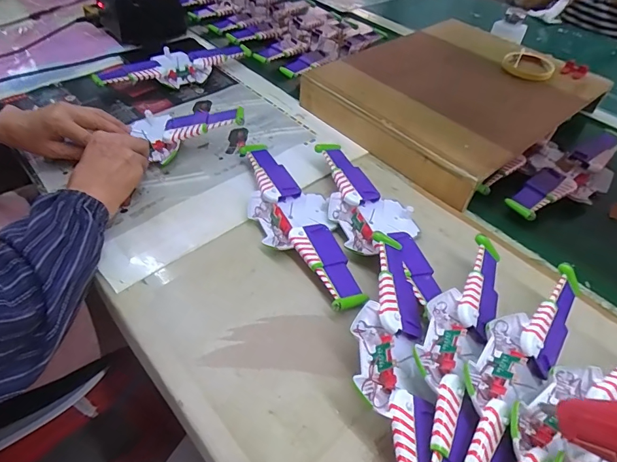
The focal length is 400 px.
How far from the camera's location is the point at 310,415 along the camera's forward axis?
379mm

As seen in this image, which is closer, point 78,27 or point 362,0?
point 78,27

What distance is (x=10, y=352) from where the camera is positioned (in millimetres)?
331

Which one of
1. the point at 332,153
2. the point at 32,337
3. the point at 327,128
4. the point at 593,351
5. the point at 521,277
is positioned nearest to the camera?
the point at 32,337

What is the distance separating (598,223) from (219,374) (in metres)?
0.586

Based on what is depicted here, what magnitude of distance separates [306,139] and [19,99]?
0.522 m

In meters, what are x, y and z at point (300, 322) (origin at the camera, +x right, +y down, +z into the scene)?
(-0.008, 0.100, 0.443)

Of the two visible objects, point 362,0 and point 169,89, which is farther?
point 362,0

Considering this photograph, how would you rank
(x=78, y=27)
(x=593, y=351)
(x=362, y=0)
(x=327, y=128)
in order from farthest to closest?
(x=362, y=0) > (x=78, y=27) > (x=327, y=128) > (x=593, y=351)

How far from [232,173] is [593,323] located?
49.9 cm

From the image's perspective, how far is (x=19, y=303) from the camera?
1.111 feet

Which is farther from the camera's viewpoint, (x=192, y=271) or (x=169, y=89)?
(x=169, y=89)

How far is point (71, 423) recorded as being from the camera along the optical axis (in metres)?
0.642

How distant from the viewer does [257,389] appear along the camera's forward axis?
38.9cm

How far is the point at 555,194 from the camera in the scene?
1.907ft

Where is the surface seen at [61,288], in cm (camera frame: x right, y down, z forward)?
(-23.2, 5.4, 37.6)

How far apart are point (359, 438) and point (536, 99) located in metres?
0.614

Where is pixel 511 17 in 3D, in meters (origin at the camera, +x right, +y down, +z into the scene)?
(0.421, -0.443, 0.849)

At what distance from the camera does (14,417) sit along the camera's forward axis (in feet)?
1.712

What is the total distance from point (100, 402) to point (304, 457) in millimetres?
471

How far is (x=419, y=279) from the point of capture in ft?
1.506

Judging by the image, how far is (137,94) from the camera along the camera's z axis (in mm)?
750

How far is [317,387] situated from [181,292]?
7.28 inches
